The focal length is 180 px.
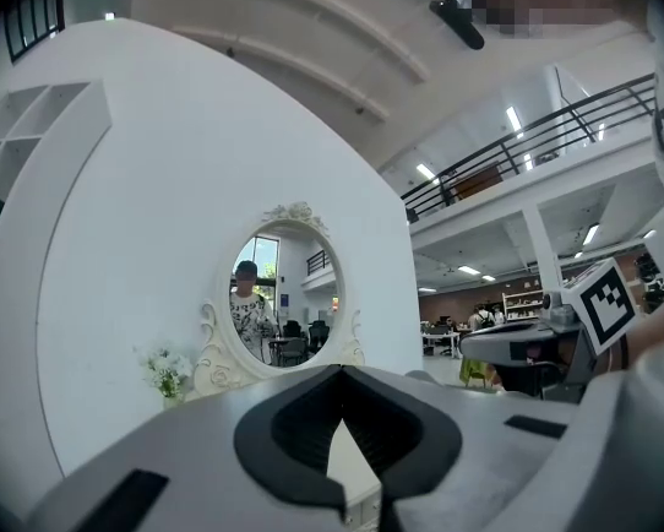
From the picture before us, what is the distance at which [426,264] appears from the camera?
167.16 inches

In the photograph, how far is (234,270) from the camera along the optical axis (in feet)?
1.929

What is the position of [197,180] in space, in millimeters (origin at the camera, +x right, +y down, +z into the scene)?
(-501, -322, 585)

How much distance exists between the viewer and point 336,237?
0.865 meters

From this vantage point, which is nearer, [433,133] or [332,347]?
[332,347]

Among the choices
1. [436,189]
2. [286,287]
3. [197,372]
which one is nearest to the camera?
[197,372]

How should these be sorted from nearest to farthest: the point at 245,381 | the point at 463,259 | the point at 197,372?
the point at 197,372
the point at 245,381
the point at 463,259

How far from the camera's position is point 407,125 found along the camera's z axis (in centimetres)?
362.7

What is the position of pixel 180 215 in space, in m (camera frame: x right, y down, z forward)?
(-0.516, -0.179, 0.532)

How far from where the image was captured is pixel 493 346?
144mm

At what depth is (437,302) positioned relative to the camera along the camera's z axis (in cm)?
615.5

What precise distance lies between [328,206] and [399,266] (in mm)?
588

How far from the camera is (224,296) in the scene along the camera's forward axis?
54.3 cm

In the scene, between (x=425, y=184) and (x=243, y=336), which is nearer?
(x=243, y=336)

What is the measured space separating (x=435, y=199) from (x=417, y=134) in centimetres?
168.0

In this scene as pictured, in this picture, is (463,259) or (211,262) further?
(463,259)

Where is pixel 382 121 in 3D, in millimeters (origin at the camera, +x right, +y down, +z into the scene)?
(1250, -3715, 4011)

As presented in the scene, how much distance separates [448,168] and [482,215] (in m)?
1.266

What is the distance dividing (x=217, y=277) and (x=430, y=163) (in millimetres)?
5462

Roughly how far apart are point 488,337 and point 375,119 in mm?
5415

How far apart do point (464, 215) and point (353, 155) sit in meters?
2.401

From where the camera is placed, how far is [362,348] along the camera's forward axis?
793mm

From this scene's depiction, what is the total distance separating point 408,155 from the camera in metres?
4.097
